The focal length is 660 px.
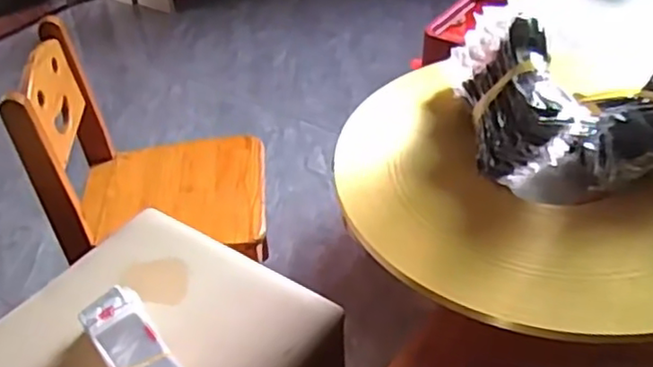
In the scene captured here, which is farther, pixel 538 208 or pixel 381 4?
pixel 381 4

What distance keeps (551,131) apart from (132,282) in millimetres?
480

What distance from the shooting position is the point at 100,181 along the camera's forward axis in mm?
1083

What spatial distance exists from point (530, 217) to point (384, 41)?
4.837 ft

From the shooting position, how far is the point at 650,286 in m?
0.488

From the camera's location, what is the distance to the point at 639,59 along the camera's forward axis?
2.473ft

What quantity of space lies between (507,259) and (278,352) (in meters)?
0.303

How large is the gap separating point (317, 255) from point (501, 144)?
0.777 m

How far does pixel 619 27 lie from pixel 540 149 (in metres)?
0.318

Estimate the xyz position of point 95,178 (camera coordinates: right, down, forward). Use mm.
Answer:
(-389, -8, 1088)

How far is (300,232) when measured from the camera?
135.4 centimetres

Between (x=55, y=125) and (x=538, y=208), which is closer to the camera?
(x=538, y=208)

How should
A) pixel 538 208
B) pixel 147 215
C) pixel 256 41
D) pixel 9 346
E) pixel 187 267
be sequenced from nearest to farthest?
pixel 538 208 → pixel 9 346 → pixel 187 267 → pixel 147 215 → pixel 256 41

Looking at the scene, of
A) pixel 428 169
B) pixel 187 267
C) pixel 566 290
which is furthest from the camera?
pixel 187 267

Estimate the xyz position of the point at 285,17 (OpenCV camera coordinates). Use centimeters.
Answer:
(-13.7, -53.9, 220.0)

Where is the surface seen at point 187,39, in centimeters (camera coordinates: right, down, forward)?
(-44.2, -45.1, 210.5)

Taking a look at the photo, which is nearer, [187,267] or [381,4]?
[187,267]

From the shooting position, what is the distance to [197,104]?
1818mm

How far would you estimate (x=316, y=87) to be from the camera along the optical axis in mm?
1839

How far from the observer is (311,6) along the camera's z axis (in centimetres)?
223.9

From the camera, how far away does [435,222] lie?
0.549m

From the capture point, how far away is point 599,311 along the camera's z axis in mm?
474

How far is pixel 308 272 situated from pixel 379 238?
74.4 centimetres
